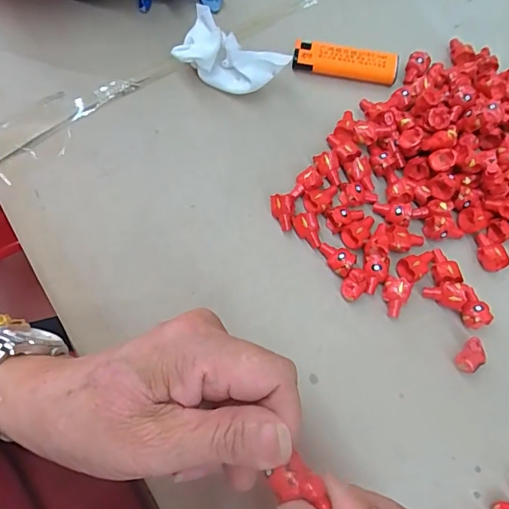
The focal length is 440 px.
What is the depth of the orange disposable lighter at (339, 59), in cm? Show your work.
Edge pixels: (293, 53), (397, 70)
Real size ≈ 8.2 cm
Size in pixels = √((397 - 293)² + (70 - 53)²) = 105 px
Depth = focal length · real size / size in pixels = 440 · 8.2 / 105 = 34.4 cm
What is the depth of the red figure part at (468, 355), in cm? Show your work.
Edge pixels: (480, 339), (458, 369)
Real size ≈ 2.2 cm
Size in pixels = √((480 - 458)² + (369 - 339)²) = 37 px
Depth = focal length · real size / size in pixels = 440 · 2.2 / 37 = 26.2 cm
